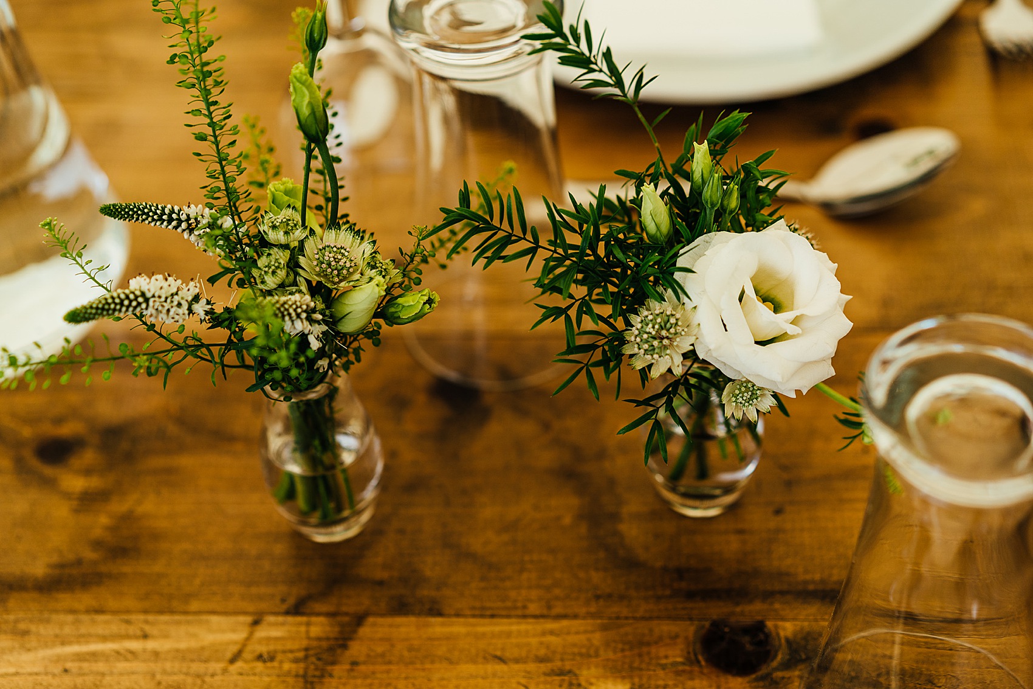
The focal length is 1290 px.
gripper aperture needed for the glass bud vase at (321, 460) in inches? Reply in plain English.
Side to side, the width of the glass bud vase at (321, 460) is about 1.8 in.
Tell me how wide the metal spoon at (877, 171) is. (Unit: inches) Reply in plain English.
The metal spoon at (877, 171) has a width of 1.3 in.
what's the real distance the metal spoon at (877, 171) to the green flower bud at (308, 104)
(Unit: inches) Reply in plain English.
The straight-line distance between the metal spoon at (877, 171) and the green flower bud at (308, 104) is 13.2 in.
